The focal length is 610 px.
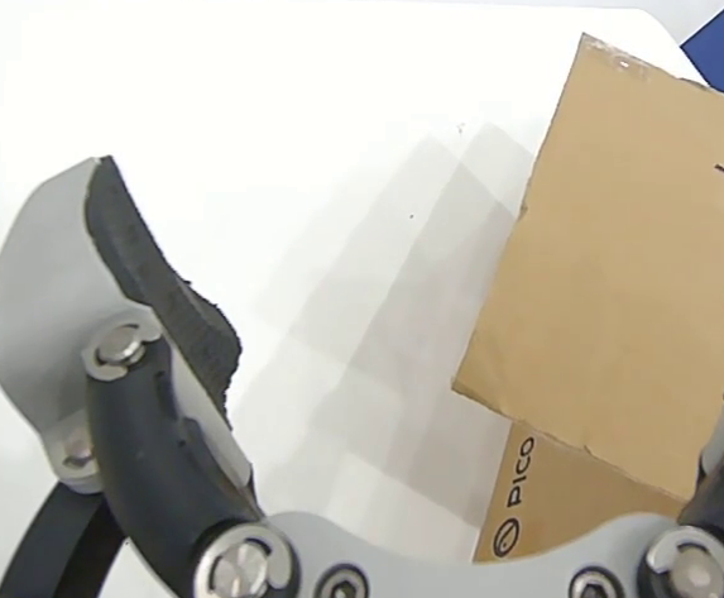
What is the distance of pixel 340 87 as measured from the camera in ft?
1.365

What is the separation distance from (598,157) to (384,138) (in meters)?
0.178

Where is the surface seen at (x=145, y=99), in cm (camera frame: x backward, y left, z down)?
(-33.8, 11.9, -10.9)

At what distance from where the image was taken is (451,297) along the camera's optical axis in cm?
39.1

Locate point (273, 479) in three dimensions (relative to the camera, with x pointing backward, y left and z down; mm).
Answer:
(-297, 38, 78)

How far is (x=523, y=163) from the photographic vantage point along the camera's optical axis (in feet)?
1.608

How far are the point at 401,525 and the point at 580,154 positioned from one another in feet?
0.650

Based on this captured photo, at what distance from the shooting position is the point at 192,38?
369 mm

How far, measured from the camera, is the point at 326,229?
1.194 feet

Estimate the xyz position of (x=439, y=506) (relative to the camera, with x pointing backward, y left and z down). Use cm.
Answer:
(-33.0, -4.0, 10.4)

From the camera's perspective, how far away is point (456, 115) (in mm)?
471

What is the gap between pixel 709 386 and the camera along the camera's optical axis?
21.8cm

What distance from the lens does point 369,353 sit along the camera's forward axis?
34.6cm

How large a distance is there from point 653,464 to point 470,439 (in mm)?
162

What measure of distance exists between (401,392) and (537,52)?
0.414 meters

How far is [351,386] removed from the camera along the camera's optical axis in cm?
33.3
